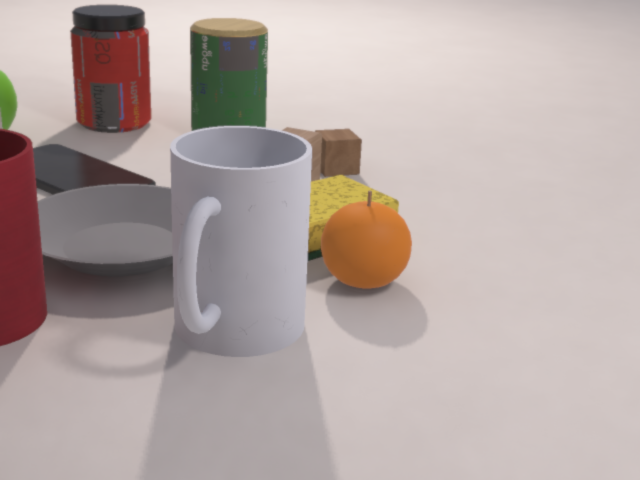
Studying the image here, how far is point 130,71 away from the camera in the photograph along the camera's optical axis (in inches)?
33.82

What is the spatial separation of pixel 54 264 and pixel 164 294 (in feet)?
0.291

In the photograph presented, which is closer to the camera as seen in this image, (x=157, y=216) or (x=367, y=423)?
(x=367, y=423)

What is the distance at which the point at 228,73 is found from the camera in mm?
828

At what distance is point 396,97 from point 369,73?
0.396 feet

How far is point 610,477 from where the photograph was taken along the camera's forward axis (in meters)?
0.423

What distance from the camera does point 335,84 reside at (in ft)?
3.617

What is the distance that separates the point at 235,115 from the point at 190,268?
41.8cm

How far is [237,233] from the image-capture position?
476 millimetres

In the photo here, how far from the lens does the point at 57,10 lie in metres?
1.481

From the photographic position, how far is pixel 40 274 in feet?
1.713

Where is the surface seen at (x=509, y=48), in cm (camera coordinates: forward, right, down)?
(135.9, 28.9, -29.2)

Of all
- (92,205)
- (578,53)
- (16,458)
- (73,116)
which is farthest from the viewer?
(578,53)

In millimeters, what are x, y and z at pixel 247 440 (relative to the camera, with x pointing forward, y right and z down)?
(437, -36, 98)

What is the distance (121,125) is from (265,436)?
511mm

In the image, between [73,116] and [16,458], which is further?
[73,116]

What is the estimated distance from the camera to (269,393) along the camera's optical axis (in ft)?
1.558
